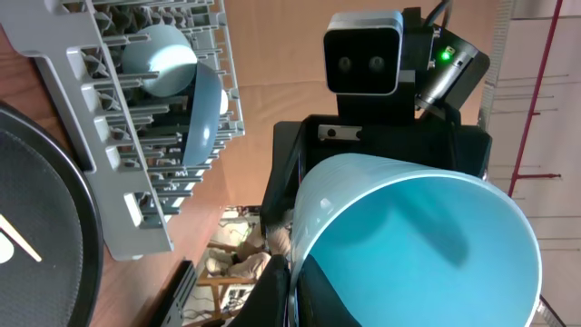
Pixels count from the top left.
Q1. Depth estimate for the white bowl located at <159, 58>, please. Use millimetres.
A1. It's 446 millimetres away.

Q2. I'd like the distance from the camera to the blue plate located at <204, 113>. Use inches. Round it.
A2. I'd estimate 19 inches.

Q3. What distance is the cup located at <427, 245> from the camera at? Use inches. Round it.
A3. Somewhere near 5 inches.

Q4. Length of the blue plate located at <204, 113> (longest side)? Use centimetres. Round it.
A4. It's about 17 centimetres long.

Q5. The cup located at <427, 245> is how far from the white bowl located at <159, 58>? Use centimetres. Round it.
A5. Around 46 centimetres.

